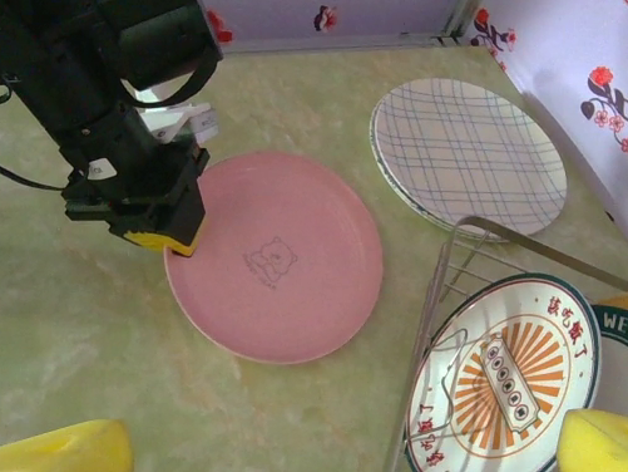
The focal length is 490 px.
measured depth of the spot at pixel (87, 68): 0.292 m.
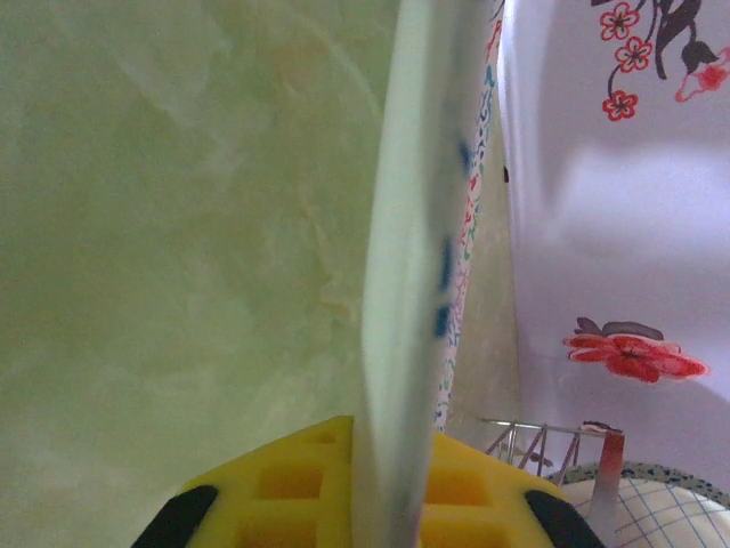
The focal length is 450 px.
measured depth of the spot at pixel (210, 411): 0.134 m.
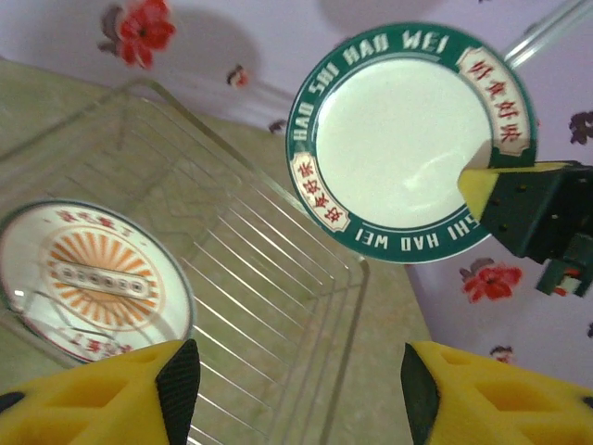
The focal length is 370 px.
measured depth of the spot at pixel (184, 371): 0.084 m.
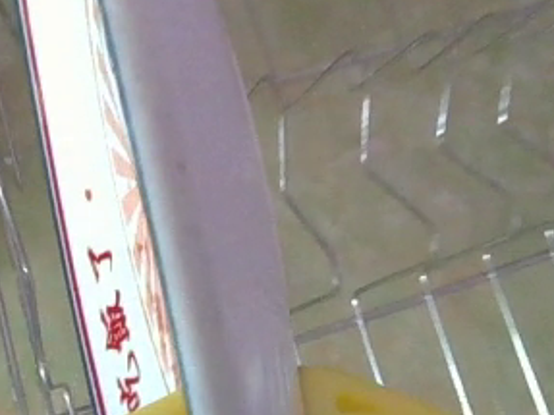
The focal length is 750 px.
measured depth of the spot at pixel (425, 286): 0.350 m.
